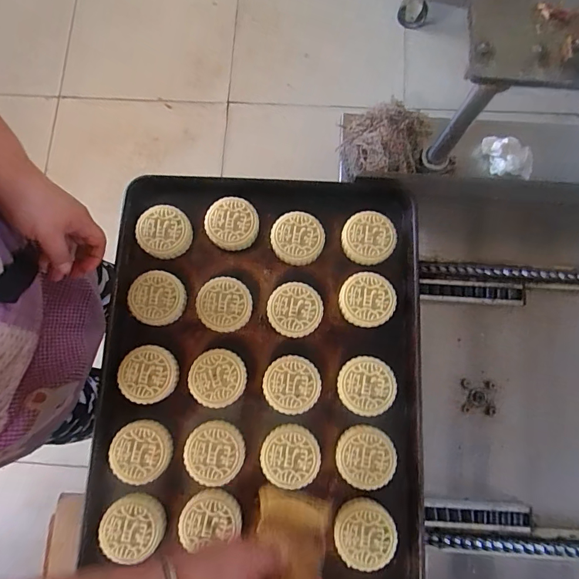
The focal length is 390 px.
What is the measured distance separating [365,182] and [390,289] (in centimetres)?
15.3

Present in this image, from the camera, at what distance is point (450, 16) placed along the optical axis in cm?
125.8

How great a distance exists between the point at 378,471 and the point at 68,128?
1466 millimetres

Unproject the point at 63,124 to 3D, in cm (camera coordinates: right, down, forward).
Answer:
(-78.3, -57.2, 136.4)

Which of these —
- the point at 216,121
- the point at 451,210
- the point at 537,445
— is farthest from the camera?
the point at 216,121

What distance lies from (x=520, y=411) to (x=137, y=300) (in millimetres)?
534

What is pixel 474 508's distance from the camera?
494mm

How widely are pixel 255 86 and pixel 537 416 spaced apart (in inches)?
51.08

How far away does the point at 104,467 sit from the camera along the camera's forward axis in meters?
0.490

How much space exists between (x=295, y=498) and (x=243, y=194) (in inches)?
15.50

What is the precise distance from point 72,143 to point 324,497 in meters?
1.412

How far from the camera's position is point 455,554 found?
490 millimetres

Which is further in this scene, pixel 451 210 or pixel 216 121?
pixel 216 121

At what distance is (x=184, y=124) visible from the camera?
134.4cm

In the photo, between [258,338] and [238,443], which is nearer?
[238,443]

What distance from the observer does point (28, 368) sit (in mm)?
556

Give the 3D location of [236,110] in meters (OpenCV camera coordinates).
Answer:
(-0.181, -0.608, 1.342)

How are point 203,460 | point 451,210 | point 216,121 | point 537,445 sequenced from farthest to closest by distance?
point 216,121, point 451,210, point 537,445, point 203,460

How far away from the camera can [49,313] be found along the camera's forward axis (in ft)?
1.986

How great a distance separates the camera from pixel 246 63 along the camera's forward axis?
1.416 m

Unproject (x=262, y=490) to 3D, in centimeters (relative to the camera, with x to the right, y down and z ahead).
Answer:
(-3.3, 24.2, 47.5)

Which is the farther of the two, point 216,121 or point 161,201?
point 216,121

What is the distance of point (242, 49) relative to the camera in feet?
4.681
